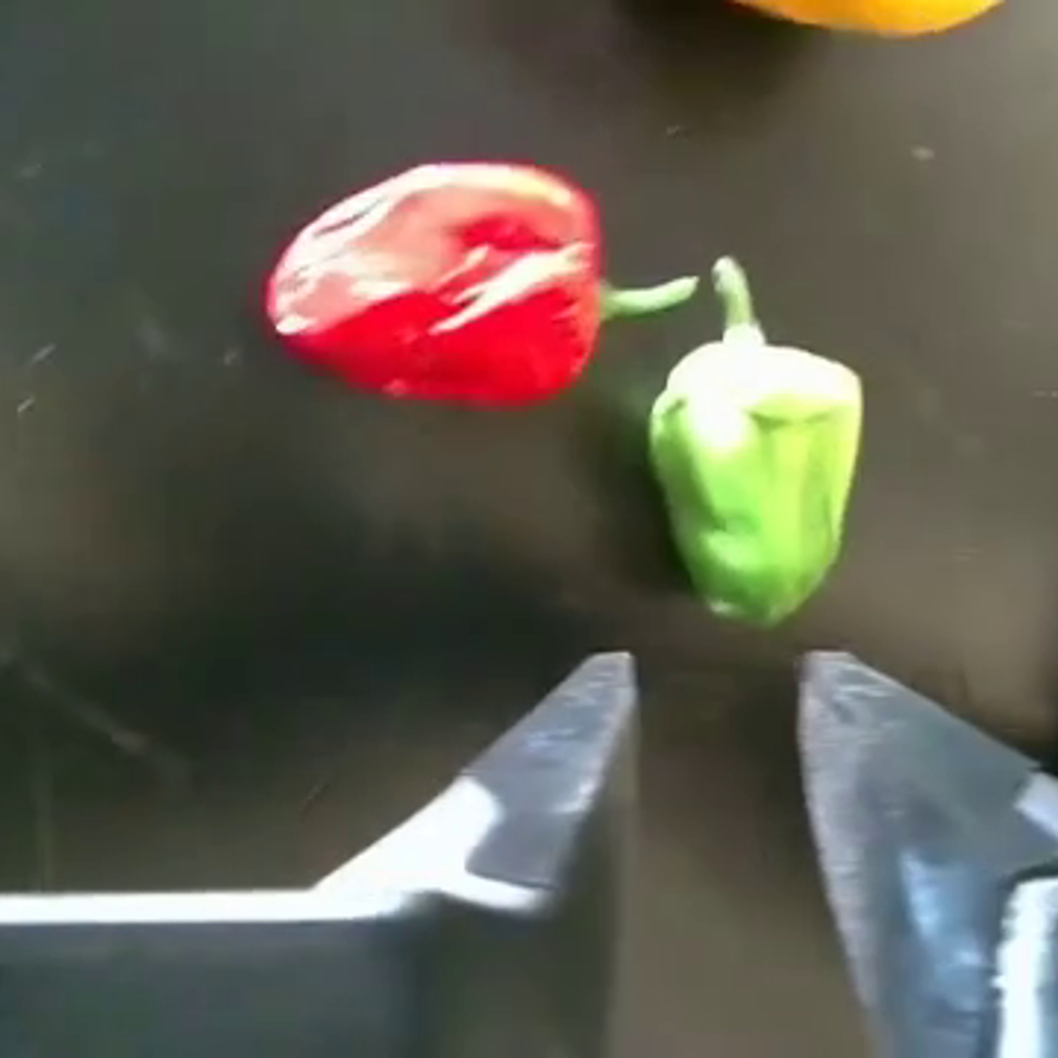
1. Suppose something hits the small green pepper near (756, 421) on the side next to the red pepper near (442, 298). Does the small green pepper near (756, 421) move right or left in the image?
right
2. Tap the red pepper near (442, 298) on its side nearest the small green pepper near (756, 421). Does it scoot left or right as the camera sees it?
left
